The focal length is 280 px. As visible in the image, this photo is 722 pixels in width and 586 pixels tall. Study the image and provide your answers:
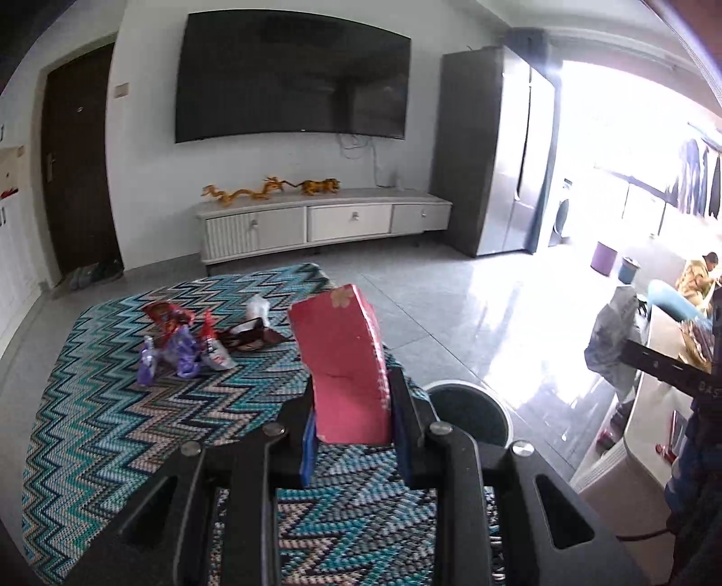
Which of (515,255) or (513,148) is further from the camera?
(515,255)

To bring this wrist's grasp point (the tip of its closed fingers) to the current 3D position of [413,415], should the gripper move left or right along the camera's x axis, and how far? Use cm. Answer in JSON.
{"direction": "right", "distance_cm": 1.8}

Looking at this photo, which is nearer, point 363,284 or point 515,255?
point 363,284

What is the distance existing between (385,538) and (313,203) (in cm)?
159.2

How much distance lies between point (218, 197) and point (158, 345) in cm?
137.5

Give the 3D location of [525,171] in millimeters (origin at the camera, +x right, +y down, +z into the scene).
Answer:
(1409, -1098, 1812)

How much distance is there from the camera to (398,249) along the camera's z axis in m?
2.031

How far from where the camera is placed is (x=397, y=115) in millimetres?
1676

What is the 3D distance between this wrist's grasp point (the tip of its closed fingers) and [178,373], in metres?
0.278

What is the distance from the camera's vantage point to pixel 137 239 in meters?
1.308

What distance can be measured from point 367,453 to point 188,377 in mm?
245

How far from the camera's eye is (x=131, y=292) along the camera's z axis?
1260mm

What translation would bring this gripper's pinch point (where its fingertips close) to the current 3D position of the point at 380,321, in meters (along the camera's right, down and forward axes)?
(0.107, 0.047, 1.130)

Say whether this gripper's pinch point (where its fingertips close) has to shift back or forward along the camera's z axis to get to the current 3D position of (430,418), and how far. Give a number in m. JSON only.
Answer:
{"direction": "back", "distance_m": 0.047}

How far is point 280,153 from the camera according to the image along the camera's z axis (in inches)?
59.80

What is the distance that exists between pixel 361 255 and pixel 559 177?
2244 millimetres

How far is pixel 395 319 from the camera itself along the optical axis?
4.197 ft

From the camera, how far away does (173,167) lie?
1.218 m

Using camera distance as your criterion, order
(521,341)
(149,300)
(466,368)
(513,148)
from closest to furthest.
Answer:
(149,300) < (466,368) < (521,341) < (513,148)

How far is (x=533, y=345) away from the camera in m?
1.182

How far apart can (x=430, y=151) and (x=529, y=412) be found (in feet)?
6.826

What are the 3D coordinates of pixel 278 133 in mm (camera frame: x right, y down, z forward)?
(-491, -1057, 1439)

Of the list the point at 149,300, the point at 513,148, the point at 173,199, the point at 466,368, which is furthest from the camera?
the point at 513,148

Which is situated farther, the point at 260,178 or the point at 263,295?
the point at 260,178

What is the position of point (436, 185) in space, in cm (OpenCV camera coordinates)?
(68.4, -101.3, 217.3)

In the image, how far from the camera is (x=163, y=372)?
307 millimetres

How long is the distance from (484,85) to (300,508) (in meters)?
2.366
